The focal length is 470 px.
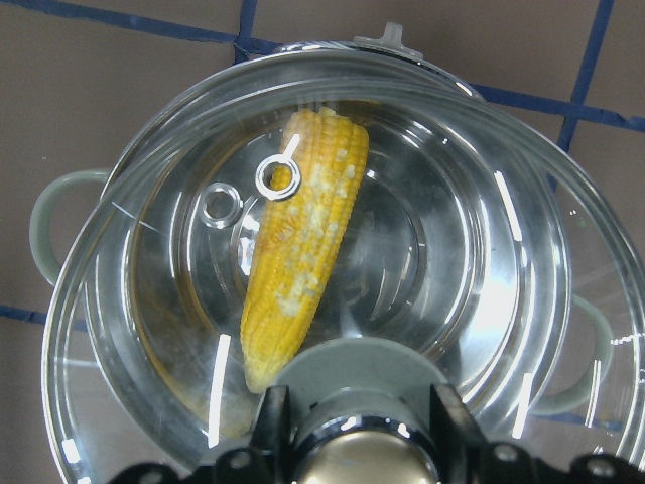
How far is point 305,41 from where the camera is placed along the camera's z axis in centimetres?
33.0

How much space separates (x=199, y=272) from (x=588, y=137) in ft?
0.948

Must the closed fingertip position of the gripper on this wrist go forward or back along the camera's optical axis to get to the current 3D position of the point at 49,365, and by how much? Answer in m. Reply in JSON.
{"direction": "forward", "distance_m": 0.027}

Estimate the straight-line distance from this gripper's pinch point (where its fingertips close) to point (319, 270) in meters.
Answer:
0.125

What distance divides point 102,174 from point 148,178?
0.045m

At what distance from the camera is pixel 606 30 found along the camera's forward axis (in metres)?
0.324

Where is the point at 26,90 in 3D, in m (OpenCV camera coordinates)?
(-0.219, -0.111, 0.342)

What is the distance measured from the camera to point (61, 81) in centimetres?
34.0

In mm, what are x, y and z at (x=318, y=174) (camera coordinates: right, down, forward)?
(-3, -37, 261)

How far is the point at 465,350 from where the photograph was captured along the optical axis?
0.280m

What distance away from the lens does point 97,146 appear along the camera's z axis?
35.0 centimetres

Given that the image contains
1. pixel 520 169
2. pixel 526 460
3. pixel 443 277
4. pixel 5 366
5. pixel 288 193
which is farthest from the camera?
pixel 5 366

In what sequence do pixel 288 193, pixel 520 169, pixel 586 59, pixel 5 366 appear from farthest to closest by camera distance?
pixel 5 366 → pixel 586 59 → pixel 288 193 → pixel 520 169

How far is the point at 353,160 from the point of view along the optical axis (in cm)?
26.3

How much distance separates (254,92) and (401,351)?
0.121m

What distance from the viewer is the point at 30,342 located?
1.269ft

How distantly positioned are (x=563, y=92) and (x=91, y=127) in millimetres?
344

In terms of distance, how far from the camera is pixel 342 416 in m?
0.130

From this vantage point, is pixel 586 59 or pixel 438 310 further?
pixel 586 59

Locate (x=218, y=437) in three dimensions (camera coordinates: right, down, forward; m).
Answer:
(-0.059, 0.107, 0.258)

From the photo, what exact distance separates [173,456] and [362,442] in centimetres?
15.8

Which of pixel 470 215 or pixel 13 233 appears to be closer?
pixel 470 215

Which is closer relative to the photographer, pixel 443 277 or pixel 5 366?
pixel 443 277

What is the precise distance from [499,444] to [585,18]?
32.3 cm

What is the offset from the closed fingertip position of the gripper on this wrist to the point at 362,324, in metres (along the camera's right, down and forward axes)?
(0.013, -0.004, 0.148)

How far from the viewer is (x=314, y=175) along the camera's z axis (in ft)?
0.856

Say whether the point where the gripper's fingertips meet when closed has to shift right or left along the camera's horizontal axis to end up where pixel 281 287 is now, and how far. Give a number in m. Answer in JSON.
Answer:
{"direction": "left", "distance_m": 0.037}
